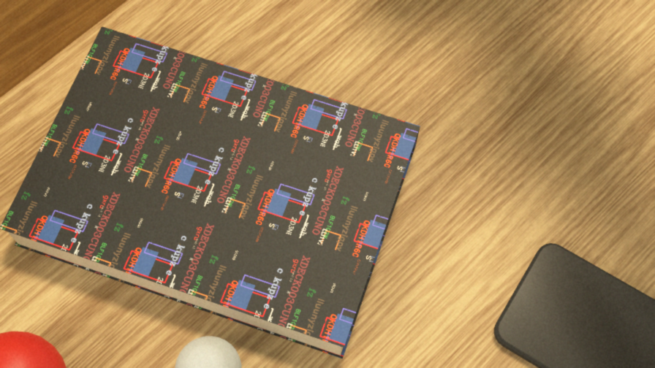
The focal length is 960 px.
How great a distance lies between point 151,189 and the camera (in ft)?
1.99

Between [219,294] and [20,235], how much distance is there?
0.13m

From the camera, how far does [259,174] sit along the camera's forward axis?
23.99 inches

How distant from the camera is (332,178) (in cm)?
60.9

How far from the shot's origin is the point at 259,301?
578 millimetres

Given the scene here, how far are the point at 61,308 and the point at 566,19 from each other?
403mm

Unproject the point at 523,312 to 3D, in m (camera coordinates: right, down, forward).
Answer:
(0.123, 0.081, 0.603)

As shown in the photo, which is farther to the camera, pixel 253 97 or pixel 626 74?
pixel 626 74

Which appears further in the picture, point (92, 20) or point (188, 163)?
point (92, 20)

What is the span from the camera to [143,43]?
2.115ft

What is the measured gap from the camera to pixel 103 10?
882 millimetres

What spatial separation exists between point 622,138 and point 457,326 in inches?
6.99

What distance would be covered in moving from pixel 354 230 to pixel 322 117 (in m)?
0.08

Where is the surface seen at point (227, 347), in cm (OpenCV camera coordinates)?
(-5.9, 9.7, 56.9)

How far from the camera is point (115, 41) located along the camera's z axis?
64.5 cm

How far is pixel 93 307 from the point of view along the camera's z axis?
610mm

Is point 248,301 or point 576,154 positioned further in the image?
point 576,154
